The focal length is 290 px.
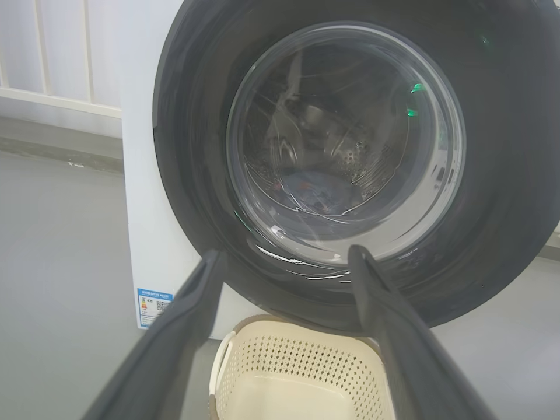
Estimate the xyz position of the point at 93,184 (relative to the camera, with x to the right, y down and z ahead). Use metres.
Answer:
(-0.725, -0.098, 1.137)

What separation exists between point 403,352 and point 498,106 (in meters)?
0.31

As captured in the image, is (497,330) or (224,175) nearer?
(224,175)

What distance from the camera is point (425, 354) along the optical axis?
58mm

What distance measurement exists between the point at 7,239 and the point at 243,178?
31.06 inches

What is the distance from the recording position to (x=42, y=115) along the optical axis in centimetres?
130.6

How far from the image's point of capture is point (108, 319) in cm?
62.0

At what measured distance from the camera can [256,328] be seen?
52.6cm

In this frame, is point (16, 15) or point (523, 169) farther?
point (16, 15)

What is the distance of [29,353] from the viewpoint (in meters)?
0.52

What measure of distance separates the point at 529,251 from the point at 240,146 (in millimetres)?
378

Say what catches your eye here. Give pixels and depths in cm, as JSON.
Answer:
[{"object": "clothes", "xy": [309, 196], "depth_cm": 47.0}]

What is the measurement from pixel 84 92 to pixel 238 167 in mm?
1128

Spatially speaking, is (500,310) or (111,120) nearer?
(500,310)

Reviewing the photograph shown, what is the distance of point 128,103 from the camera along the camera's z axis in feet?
1.30

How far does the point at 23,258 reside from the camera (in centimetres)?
73.8

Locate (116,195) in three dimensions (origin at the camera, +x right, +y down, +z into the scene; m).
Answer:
(-0.609, -0.052, 1.088)

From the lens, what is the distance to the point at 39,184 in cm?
107.1
